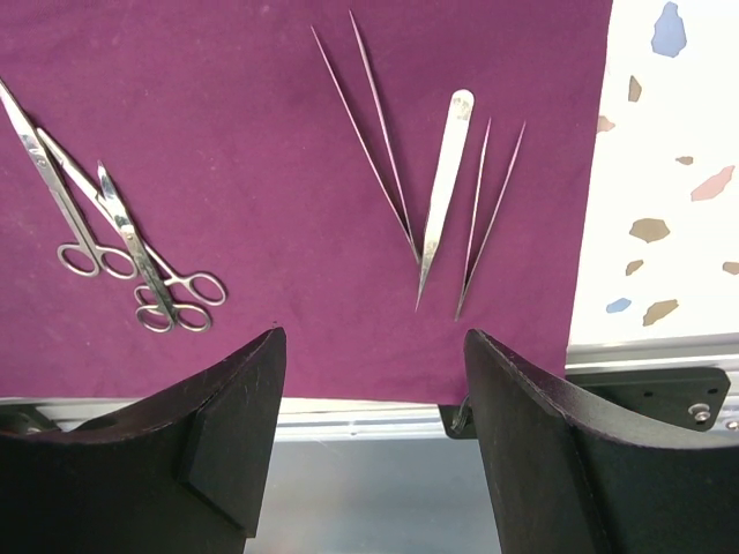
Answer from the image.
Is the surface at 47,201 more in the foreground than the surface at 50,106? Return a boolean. false
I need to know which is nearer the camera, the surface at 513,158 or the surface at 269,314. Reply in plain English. In this photo, of the surface at 513,158 and the surface at 269,314, the one closer to the camera is the surface at 513,158.
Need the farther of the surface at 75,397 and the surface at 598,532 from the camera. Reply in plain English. Looking at the surface at 75,397 and the surface at 598,532, the one further back is the surface at 75,397.
